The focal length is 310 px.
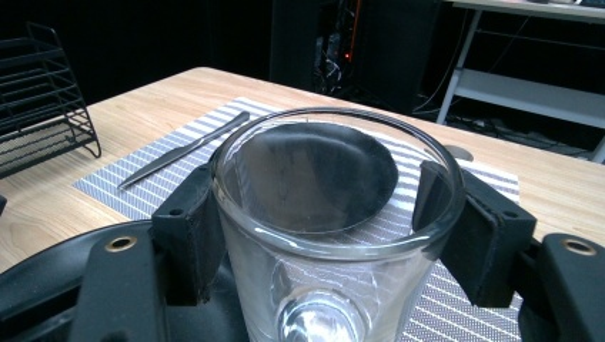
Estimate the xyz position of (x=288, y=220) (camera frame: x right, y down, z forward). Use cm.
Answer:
(-0.5, 2.1, 13.2)

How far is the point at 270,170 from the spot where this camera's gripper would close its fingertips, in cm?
2.2

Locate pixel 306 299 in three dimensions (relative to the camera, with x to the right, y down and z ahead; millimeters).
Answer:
(1, 29, 70)

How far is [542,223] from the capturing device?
1.067 ft

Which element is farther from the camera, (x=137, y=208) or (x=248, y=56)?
(x=248, y=56)

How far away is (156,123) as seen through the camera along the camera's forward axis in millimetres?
469

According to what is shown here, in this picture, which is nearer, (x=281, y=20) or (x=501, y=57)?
(x=281, y=20)

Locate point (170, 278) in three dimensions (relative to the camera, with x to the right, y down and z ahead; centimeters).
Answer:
(-3.1, 2.5, 7.2)

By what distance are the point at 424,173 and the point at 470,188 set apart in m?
0.016

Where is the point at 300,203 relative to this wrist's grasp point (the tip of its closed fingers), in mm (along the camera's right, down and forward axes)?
(-9, 7, 20)

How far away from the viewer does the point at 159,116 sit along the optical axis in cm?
48.7

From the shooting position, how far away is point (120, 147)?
0.409 meters

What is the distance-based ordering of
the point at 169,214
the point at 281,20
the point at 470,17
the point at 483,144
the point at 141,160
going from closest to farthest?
the point at 169,214 < the point at 141,160 < the point at 483,144 < the point at 281,20 < the point at 470,17

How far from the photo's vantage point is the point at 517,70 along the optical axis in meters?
1.628

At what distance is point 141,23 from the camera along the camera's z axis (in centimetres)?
123.0

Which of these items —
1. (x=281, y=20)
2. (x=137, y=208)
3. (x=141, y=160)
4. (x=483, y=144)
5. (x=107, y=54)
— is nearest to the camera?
(x=137, y=208)

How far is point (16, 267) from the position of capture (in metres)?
0.212

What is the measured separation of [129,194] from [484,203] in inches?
13.73

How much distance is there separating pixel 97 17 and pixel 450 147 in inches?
48.96

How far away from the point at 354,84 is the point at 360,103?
0.151 m

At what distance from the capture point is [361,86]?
2.042 meters

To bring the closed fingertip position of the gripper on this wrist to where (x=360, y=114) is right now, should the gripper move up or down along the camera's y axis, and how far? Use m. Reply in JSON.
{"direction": "up", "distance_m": 0.027}

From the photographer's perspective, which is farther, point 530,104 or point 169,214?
point 530,104

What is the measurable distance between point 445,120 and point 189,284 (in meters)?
2.080

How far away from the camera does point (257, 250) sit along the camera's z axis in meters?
0.066

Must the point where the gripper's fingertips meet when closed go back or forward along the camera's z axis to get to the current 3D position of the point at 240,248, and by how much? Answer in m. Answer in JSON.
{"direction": "back", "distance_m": 0.041}

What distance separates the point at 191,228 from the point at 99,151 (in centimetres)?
39.6
